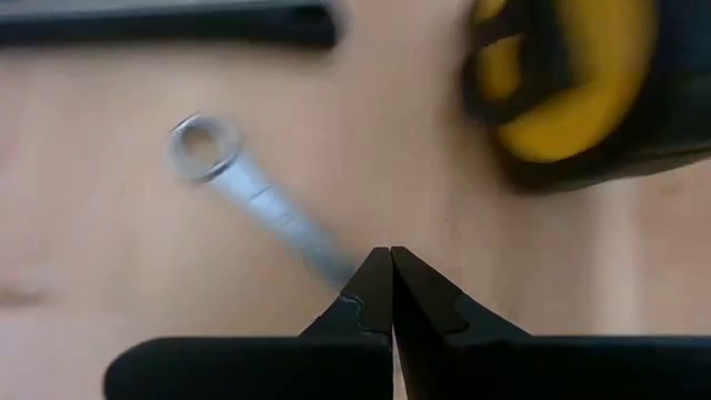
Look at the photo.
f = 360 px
the silver wrench at <250, 193>/the spot at <348, 296> farther from lens:
The silver wrench at <250, 193>.
depth of the spot at <321, 229>:
4.7 inches.
the spot at <277, 325> to the silver wrench at <250, 193> straight line:
1.7 inches.
the spot at <359, 66> z distance from camera:
5.1 inches.
estimated depth of the spot at <277, 325>:
4.4 inches.
z offset the spot at <690, 213> from the spot at <176, 268>:
1.5 inches.
